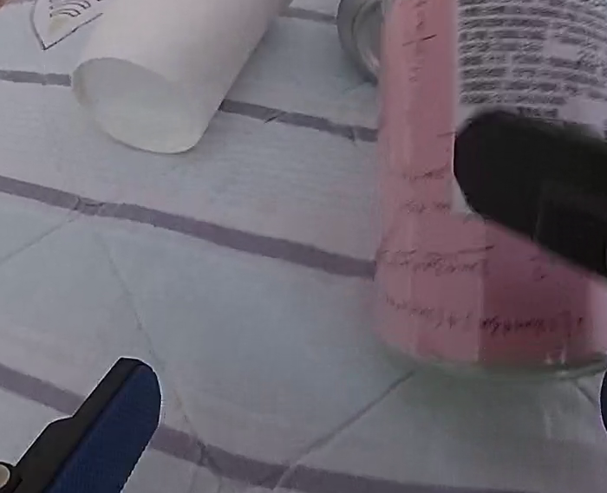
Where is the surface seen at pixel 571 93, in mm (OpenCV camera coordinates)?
(55, -31, 97)

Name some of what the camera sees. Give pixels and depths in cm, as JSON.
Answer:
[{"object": "white paper cup", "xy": [188, 20], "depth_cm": 16.5}]

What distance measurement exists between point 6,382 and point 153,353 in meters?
0.051

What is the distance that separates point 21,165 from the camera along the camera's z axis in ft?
0.629

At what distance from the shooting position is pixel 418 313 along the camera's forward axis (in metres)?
0.113

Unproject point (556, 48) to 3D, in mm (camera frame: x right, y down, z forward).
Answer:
(52, -42, 97)

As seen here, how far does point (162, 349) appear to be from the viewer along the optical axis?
15.2 centimetres

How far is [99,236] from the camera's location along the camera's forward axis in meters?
0.174

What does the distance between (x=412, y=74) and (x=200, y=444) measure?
10.9 cm

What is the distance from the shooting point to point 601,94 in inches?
3.86

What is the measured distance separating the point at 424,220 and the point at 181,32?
10.6cm

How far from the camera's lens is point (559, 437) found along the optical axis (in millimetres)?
133

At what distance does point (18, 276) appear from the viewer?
6.50 inches

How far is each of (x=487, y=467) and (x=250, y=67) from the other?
0.584 ft

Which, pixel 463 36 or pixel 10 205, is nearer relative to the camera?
pixel 463 36

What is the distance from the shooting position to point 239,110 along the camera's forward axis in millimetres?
204

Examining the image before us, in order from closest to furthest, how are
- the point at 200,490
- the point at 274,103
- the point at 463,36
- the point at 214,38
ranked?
the point at 463,36 < the point at 200,490 < the point at 214,38 < the point at 274,103

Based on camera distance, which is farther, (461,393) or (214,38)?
(214,38)
